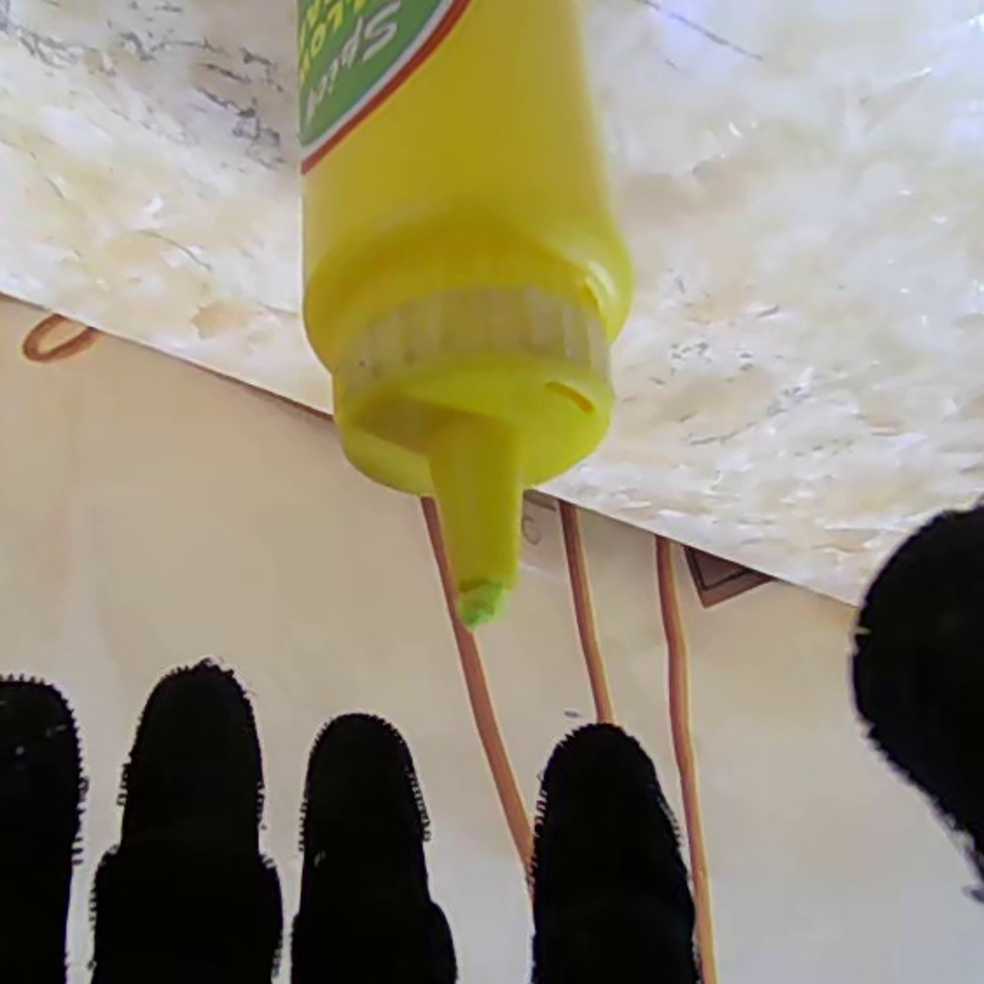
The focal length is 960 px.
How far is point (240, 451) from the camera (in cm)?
33.3
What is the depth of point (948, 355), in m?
0.35
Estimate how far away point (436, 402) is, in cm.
12.1
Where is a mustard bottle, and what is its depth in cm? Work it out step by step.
Position in the image: (464, 245)
Opposite edges: (304, 305), (629, 296)
Apparent size = √((629 - 304)² + (305 - 296)²) = 325 px
Actual size ≈ 4.3 cm
Depth = focal length × actual size / apparent size = 960 × 4.3 / 325 = 12.7 cm
